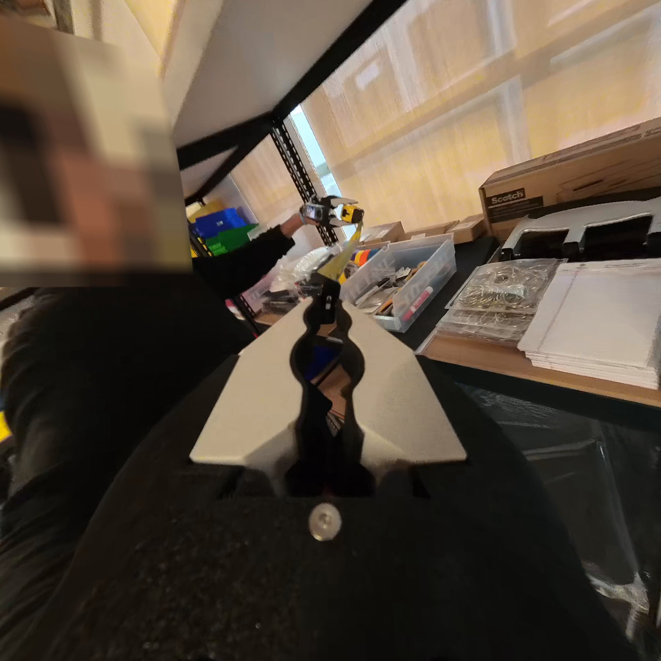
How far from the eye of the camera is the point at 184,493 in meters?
0.058

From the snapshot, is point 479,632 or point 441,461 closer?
point 479,632

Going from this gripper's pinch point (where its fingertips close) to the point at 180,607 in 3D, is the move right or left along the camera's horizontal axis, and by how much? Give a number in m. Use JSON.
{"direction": "left", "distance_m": 0.021}

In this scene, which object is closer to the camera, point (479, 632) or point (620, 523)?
point (479, 632)

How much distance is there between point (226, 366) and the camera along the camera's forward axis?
9.1 centimetres

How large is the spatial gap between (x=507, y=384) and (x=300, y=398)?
489 millimetres

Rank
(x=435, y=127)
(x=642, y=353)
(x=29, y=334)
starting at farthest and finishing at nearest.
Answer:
(x=435, y=127)
(x=29, y=334)
(x=642, y=353)

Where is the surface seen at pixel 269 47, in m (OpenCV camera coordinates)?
(-0.130, -0.604, 0.591)

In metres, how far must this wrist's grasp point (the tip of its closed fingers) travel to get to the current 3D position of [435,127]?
1.025

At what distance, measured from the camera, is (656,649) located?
49.0 cm

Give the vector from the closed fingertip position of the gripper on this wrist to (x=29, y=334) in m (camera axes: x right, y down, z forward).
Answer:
(-0.416, 0.021, 0.232)

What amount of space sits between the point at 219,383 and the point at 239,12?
586 mm

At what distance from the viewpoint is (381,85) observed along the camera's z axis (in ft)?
2.940

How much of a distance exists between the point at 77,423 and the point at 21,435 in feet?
0.196

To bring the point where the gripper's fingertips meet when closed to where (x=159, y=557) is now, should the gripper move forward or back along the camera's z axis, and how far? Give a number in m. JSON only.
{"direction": "back", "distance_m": 0.107}

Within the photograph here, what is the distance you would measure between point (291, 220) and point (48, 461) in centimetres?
91.2

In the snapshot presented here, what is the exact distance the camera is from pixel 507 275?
56.5 cm

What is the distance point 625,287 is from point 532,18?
68.7 centimetres

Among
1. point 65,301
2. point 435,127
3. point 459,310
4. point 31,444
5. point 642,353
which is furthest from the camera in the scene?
point 435,127

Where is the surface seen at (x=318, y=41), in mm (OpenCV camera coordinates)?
(-31, -776, 744)

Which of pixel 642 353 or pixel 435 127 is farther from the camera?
pixel 435 127

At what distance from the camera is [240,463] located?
0.063 m

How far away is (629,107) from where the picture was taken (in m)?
0.627

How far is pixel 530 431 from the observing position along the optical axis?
80.7 cm

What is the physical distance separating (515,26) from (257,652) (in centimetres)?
106.8

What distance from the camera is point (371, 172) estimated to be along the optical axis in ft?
3.699

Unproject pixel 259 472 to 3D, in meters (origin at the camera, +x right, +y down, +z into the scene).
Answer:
(-0.016, 0.032, 0.062)
